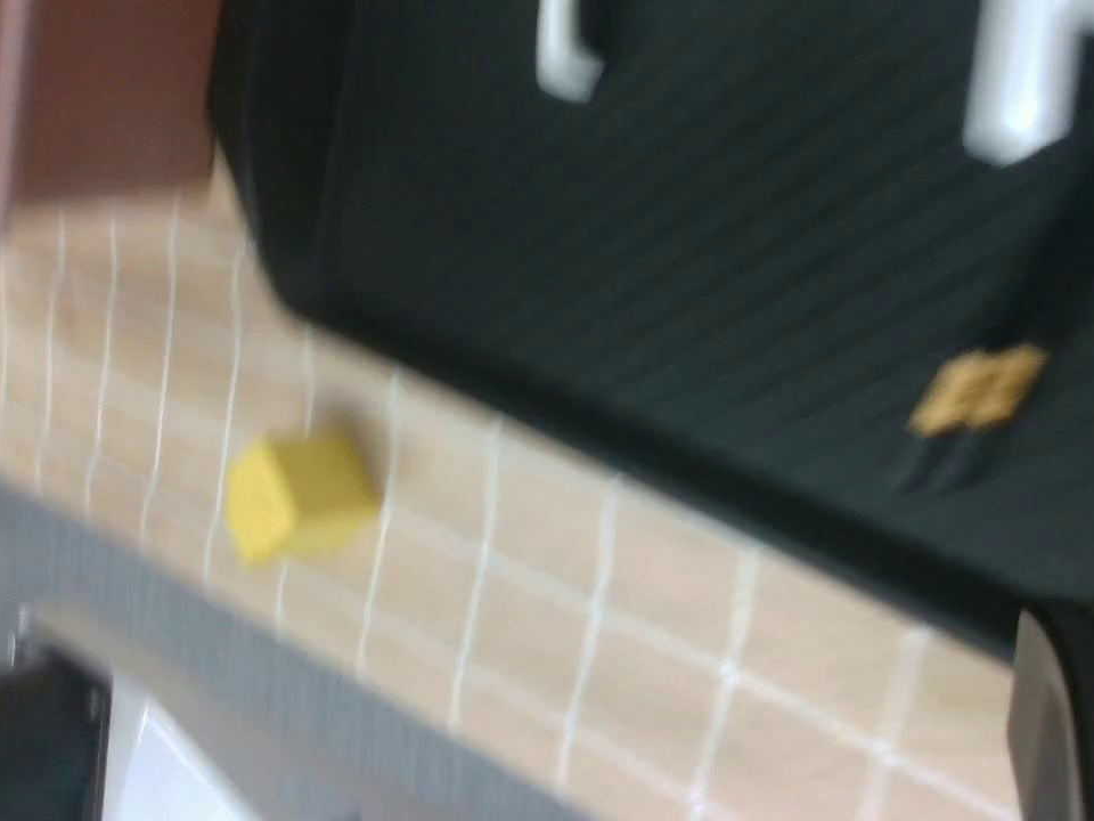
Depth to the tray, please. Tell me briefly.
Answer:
Around 0.294 m.
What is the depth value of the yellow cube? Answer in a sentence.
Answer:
It's 0.375 m away.
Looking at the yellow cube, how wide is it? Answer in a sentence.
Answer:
I'd put it at 0.052 m.
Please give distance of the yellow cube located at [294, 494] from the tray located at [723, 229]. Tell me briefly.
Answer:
Somewhere around 0.190 m.
